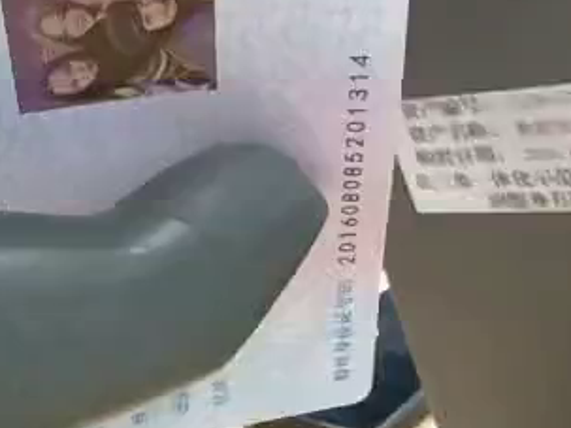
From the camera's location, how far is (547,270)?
178 millimetres

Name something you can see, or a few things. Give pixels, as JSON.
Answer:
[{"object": "white glossy card", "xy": [281, 55]}]

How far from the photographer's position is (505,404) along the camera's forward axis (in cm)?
20.9

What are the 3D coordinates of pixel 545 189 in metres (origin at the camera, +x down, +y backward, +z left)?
(-0.005, -0.167, -0.053)

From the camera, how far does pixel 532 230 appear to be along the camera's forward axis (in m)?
0.175

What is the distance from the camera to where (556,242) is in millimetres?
172

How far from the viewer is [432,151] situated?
0.177 m

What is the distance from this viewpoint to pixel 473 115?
16.6cm

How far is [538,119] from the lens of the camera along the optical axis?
6.26 inches

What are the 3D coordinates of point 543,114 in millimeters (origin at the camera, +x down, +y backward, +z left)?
(-20, -158, -50)

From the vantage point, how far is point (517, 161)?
0.547 feet
